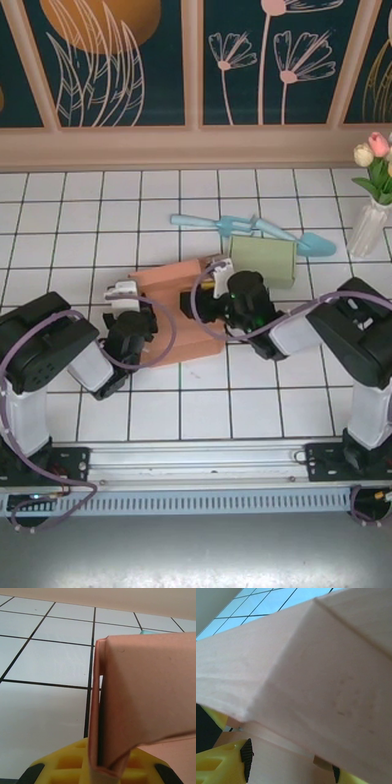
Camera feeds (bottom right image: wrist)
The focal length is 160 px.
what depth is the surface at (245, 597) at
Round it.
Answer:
Approx. 19 inches.
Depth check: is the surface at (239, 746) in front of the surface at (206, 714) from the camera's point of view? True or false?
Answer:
True.
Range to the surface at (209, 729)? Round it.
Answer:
Approx. 6 inches.
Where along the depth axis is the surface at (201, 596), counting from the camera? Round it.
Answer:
Approx. 21 inches.
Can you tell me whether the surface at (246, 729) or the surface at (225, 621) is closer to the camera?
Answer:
The surface at (246, 729).
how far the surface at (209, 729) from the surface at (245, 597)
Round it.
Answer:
Approx. 19 inches.
